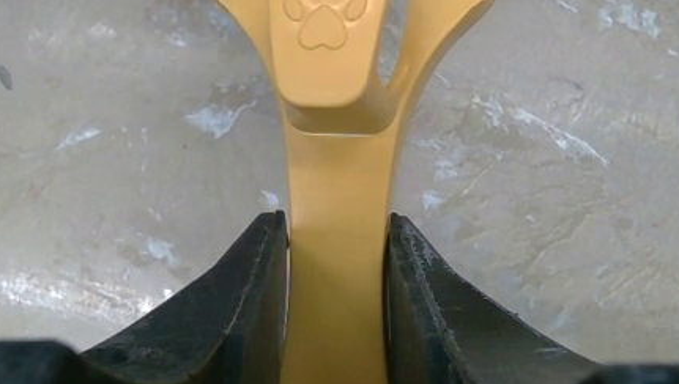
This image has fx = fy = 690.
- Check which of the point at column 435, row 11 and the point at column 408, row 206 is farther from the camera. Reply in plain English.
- From the camera's viewpoint, the farther of the point at column 435, row 11 and the point at column 408, row 206 is the point at column 408, row 206.
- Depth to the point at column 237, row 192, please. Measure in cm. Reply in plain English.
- In camera coordinates, the point at column 237, row 192 has a depth of 33.4 cm.
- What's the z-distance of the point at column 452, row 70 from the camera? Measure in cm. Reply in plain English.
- From the lens, the point at column 452, row 70 is about 32.2 cm away.
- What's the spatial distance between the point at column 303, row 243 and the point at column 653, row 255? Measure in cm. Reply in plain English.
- The point at column 303, row 243 and the point at column 653, row 255 are 24.6 cm apart.
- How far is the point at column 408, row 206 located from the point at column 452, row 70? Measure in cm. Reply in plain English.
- The distance of the point at column 408, row 206 from the point at column 452, row 70 is about 6.8 cm.
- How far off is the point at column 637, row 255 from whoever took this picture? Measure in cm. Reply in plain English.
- Relative to the camera, the point at column 637, row 255 sits at a depth of 31.9 cm.
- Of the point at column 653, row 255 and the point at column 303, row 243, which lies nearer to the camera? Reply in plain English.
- When the point at column 653, row 255 and the point at column 303, row 243 are compared by distance to the camera, the closer is the point at column 303, row 243.
